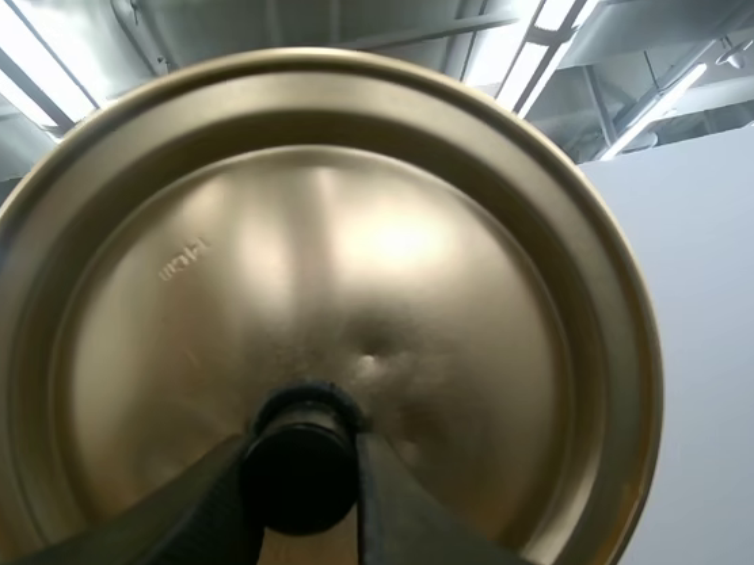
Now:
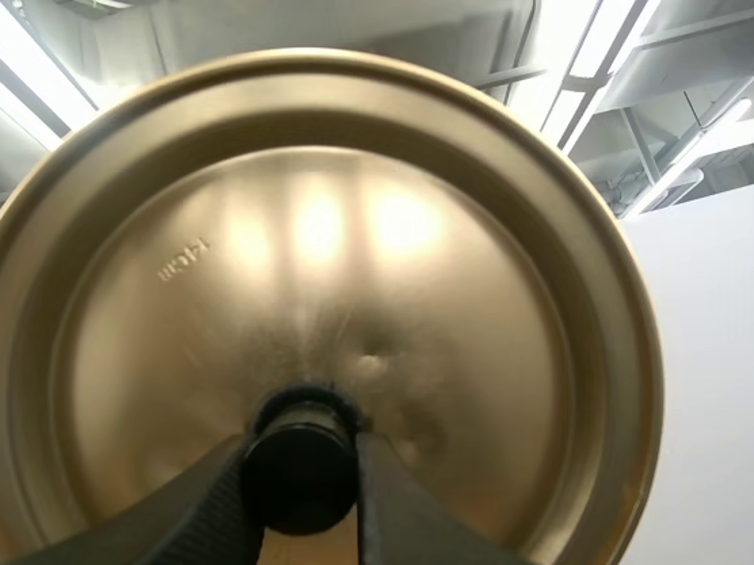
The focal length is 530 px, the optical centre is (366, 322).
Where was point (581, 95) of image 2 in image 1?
[544, 49]
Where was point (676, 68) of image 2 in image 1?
[638, 26]
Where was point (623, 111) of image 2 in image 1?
[585, 69]
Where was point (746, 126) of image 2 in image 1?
[700, 92]
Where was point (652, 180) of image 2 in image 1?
[609, 142]
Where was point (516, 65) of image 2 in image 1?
[482, 13]
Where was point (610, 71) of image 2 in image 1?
[575, 25]
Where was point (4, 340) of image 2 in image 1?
moved
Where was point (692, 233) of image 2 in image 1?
[636, 183]
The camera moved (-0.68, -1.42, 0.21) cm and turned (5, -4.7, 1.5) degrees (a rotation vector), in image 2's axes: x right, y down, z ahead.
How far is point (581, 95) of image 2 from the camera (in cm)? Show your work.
In image 1: (544, 49)
Lens distortion: small
With the camera's turn undone = (544, 49) rotated by (-5, 4.7, -1.5) degrees = (579, 93)
Disparity in x = 579 − 581 = -2 px, too small to triangulate
Depth ≈ 192.1 cm
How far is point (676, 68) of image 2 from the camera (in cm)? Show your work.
In image 1: (638, 26)
Lens distortion: small
With the camera's turn undone = (638, 26) rotated by (-5, 4.7, -1.5) degrees = (674, 65)
Disparity in y = 65 − 68 = -3 px, too small to triangulate
Depth ≈ 188.0 cm
